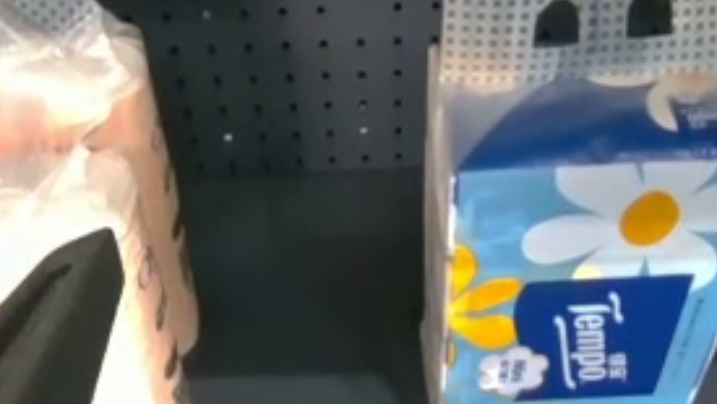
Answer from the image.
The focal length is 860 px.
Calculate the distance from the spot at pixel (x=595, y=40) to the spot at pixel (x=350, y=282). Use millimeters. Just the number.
253
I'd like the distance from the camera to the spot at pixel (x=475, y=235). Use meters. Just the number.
0.352
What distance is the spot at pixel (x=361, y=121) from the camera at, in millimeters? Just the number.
613
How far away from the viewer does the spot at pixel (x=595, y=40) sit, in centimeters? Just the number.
35.3
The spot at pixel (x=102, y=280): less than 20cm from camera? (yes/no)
yes
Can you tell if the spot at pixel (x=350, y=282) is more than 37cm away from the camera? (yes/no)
yes
